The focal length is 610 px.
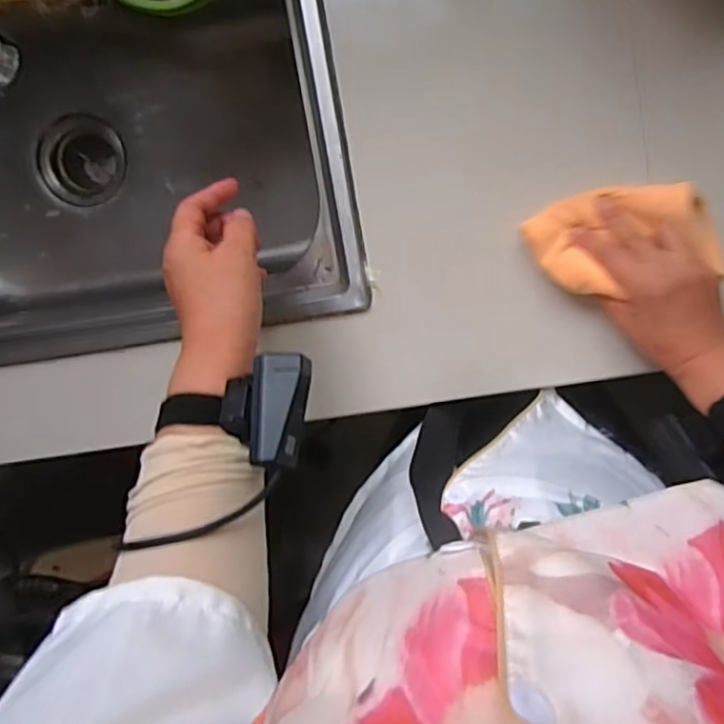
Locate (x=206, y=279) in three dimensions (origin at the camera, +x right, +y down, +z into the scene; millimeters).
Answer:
(-100, -60, 439)

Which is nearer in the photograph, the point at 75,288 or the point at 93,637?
the point at 93,637

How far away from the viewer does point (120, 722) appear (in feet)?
0.950

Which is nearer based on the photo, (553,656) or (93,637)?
(553,656)

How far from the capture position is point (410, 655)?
0.229 metres

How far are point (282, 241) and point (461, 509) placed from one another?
457 mm

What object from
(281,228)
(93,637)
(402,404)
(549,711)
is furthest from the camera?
(281,228)

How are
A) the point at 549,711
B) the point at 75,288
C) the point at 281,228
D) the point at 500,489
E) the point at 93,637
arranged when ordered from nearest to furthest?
the point at 549,711, the point at 93,637, the point at 500,489, the point at 281,228, the point at 75,288

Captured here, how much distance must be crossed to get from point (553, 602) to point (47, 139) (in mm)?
817

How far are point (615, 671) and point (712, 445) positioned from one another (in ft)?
0.946

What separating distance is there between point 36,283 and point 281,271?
0.409 metres

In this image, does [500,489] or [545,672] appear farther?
[500,489]

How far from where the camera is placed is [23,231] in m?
0.838

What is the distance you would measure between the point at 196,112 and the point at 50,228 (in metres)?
0.238

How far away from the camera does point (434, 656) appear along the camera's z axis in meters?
0.221

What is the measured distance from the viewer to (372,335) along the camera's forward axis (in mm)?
573

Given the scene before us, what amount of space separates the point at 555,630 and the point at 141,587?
0.226m

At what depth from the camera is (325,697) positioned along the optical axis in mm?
252

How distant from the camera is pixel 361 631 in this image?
0.259 meters

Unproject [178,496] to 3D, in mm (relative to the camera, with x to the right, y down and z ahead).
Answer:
(-99, 74, 389)

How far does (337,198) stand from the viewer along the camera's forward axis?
547mm

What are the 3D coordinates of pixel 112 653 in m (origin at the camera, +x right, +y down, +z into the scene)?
(-0.105, 0.127, 0.318)

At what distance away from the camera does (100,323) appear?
2.844ft
